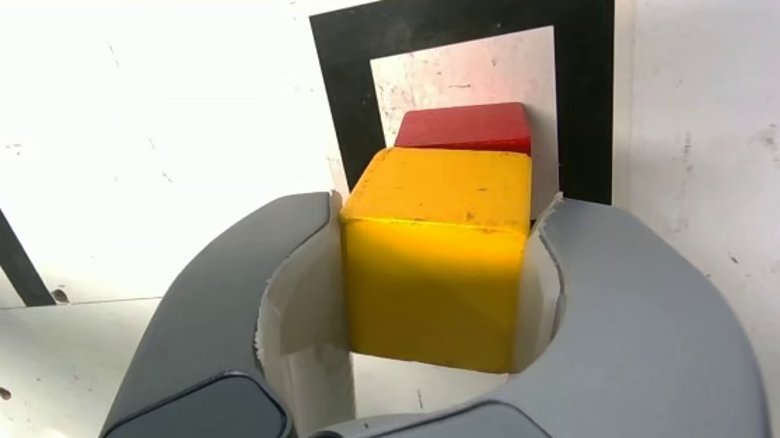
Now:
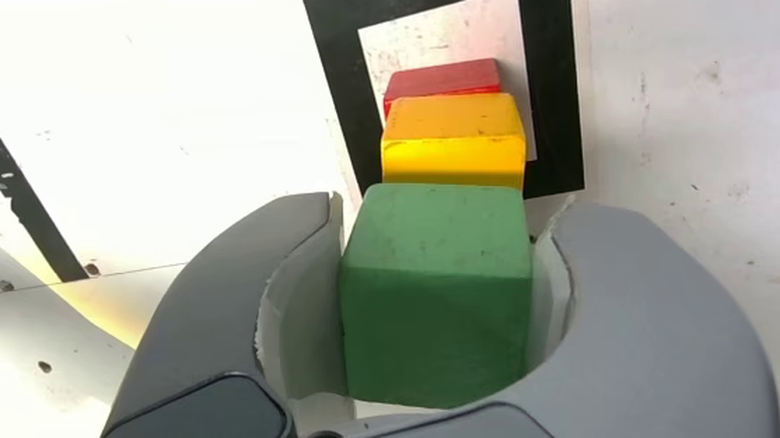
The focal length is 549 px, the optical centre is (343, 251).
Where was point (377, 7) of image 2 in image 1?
[394, 37]
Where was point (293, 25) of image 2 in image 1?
[297, 50]
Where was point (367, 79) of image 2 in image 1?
[377, 115]
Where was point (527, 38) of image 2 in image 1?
[560, 84]
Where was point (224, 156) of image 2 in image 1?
[212, 186]
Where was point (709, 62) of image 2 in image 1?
[764, 125]
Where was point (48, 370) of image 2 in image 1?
[7, 396]
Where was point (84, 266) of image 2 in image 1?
[52, 292]
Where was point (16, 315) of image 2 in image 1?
out of view
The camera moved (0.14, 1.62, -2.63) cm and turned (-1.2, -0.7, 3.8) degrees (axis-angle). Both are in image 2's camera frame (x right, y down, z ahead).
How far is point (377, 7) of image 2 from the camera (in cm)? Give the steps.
Match in image 1: (394, 37)
Lens distortion: small
Without the rotation = (394, 37) rotated by (1.2, 0.7, -3.8) degrees = (386, 20)
Disparity in y = 20 - 7 = 13 px
Pixels from centre = 20 - 251 = -231 px
Depth = (focal length * move down - pixels from centre * move ahead) / disparity = (549 * 1.62 - (-231) * (-2.63)) / 13 = (889.38 - 607.53) / 13 = 281.85 / 13 = 21.7 cm
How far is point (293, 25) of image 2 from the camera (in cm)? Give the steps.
Match in image 1: (297, 50)
Lens distortion: small
Without the rotation = (297, 50) rotated by (1.2, 0.7, -3.8) degrees = (290, 40)
Disparity in y = 40 - 25 = 15 px
Pixels from centre = 40 - 251 = -211 px
Depth = (focal length * move down - pixels from centre * move ahead) / disparity = (549 * 1.62 - (-211) * (-2.63)) / 15 = (889.38 - 554.93) / 15 = 334.45 / 15 = 22.3 cm
